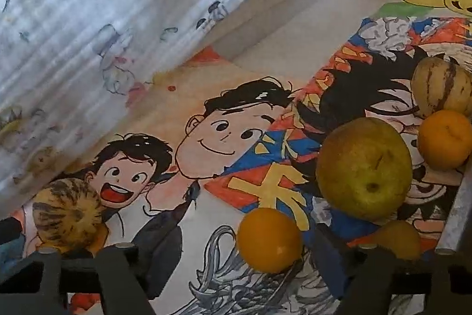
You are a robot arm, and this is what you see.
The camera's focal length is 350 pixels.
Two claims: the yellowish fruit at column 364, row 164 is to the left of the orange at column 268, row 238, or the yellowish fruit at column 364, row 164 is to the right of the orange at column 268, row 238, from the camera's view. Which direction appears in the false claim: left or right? left
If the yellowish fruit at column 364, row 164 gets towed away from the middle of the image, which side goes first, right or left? right
